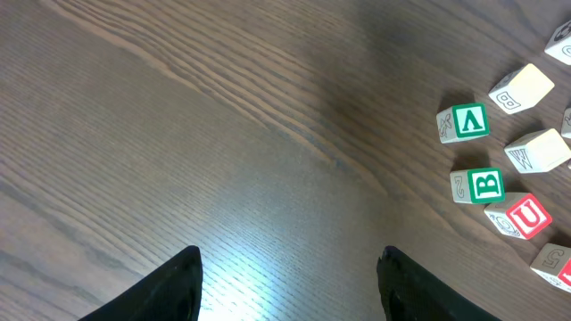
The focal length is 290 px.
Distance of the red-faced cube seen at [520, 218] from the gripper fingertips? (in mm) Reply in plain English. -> Looks like 257 millimeters.
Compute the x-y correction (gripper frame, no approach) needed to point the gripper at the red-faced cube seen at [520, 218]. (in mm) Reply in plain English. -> Go 204 millimeters to the right and 83 millimeters down.
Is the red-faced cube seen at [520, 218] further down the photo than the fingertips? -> No.
